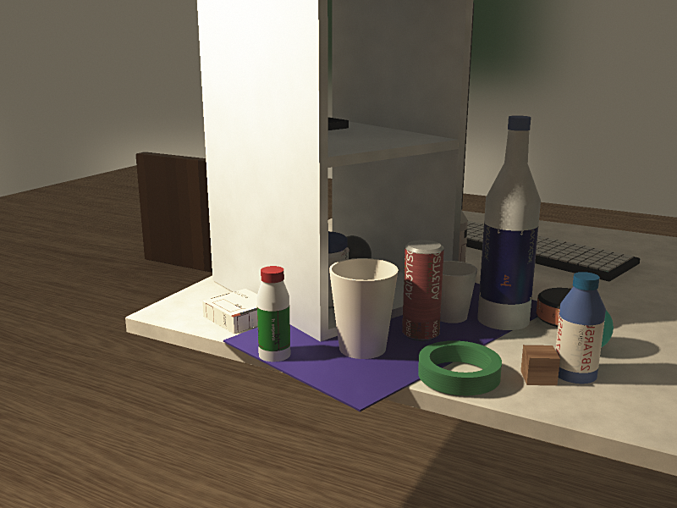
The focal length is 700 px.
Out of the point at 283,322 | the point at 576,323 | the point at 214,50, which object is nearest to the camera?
the point at 576,323

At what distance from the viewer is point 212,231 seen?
1.18m

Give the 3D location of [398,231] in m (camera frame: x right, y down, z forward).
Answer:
(0.102, -0.038, 1.203)

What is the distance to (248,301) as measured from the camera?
1058mm

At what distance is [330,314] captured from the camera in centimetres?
103.8

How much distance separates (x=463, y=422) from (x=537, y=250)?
1208mm

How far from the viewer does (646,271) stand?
1.28m

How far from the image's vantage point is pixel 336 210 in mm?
1332

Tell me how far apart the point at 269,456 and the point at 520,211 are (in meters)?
1.49

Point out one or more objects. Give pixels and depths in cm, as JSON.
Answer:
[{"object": "block", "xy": [540, 365], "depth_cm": 86.1}, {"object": "cup", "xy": [457, 290], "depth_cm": 102.1}, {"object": "bottle", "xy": [580, 330], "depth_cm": 85.3}]

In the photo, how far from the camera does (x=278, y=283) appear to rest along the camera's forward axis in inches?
35.46

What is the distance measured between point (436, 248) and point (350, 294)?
141 millimetres

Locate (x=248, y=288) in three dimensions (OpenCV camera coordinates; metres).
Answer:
(-0.143, 0.055, 1.121)

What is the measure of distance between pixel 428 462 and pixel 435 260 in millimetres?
1390

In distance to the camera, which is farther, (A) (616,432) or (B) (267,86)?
(B) (267,86)

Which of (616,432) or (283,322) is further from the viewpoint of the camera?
(283,322)

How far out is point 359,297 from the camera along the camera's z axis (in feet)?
2.93

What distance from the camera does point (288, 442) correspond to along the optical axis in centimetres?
227.8
